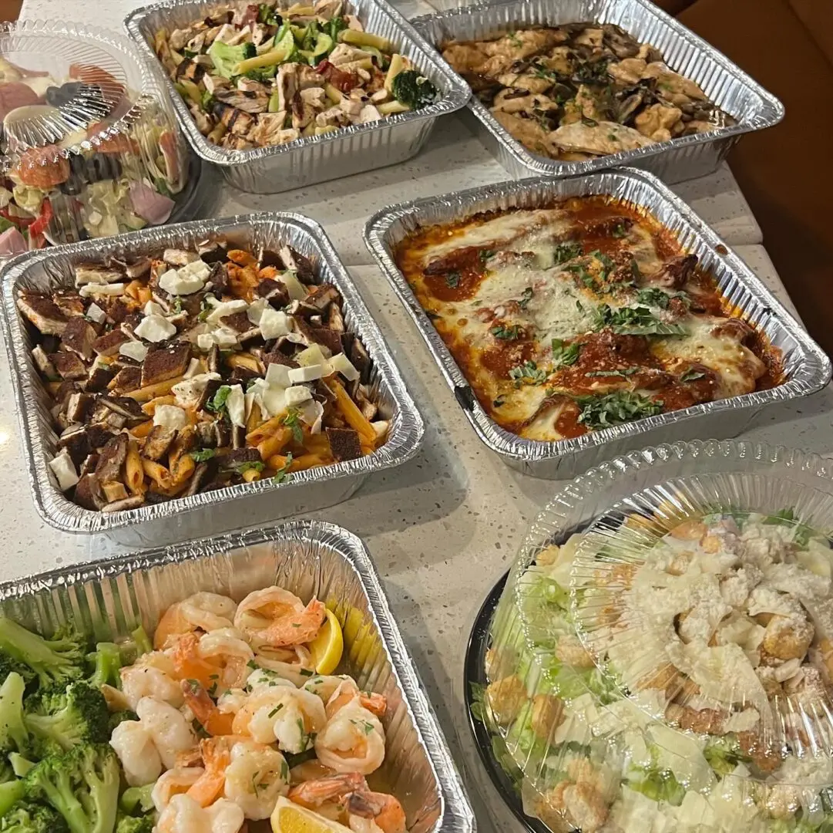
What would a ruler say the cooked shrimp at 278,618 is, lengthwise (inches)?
2.4 in.
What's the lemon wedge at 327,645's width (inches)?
0.9 in.
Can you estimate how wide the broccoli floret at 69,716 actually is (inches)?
2.1 in.
